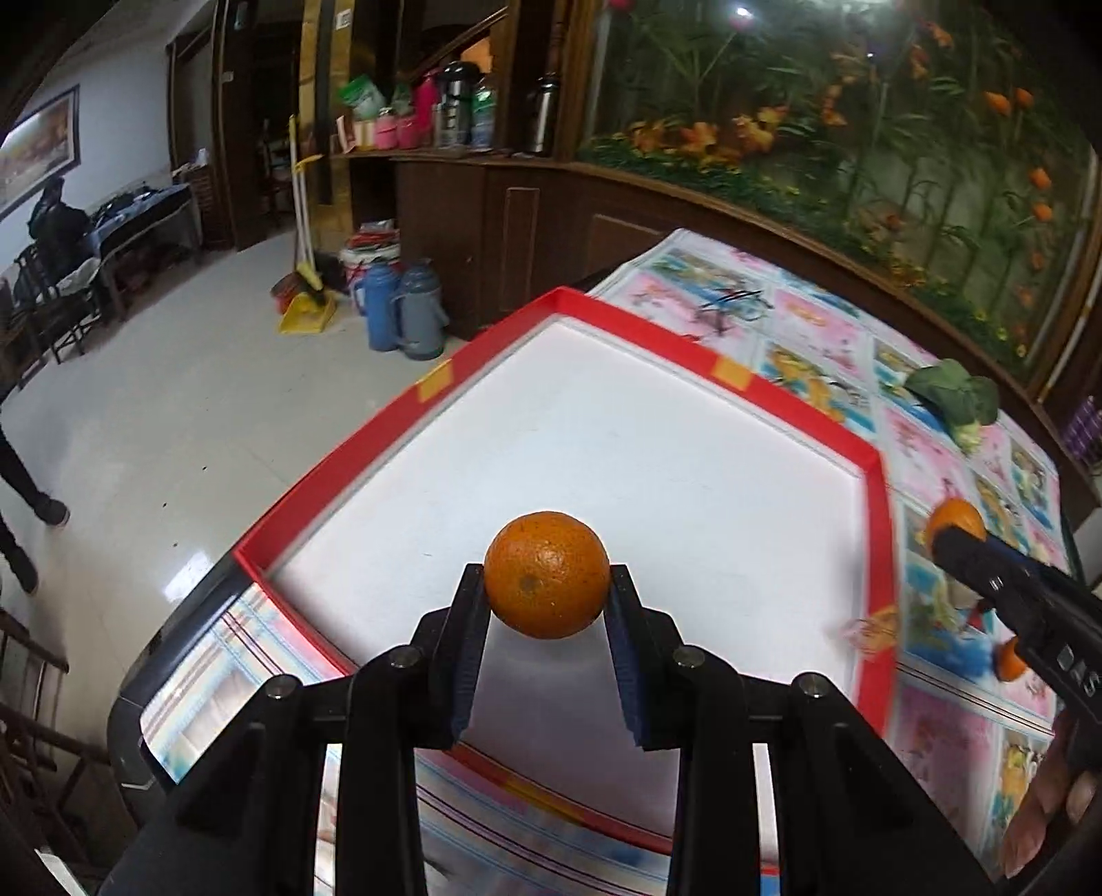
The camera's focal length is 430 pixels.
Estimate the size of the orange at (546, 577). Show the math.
Actual span ≈ 3.3 cm
Opposite edges: (546, 511), (546, 638)
Apparent span = 638 - 511 = 127 px
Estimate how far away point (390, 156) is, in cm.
115.0
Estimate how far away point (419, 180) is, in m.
1.183
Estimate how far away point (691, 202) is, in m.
0.997
